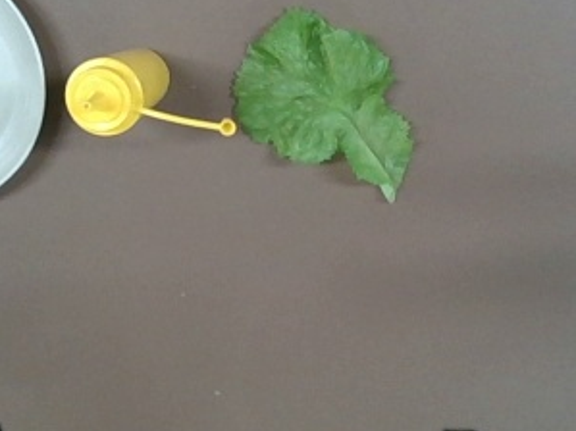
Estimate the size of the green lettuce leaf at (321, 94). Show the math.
True span: about 14.3 cm
Endpoints: (243, 60), (409, 133)
Span in the image = sqrt((409 - 243)^2 + (133 - 60)^2) = 181 px
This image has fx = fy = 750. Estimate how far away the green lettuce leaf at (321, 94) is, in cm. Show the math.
Distance from the camera = focal length * true span / span in the image = 750 * 14.3 / 181 = 59.3 cm
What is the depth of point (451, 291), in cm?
63.8
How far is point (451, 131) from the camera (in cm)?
60.6
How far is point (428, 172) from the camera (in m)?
0.613
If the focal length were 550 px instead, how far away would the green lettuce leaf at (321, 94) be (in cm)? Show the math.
Distance from the camera = focal length * true span / span in the image = 550 * 14.3 / 181 = 43.5 cm
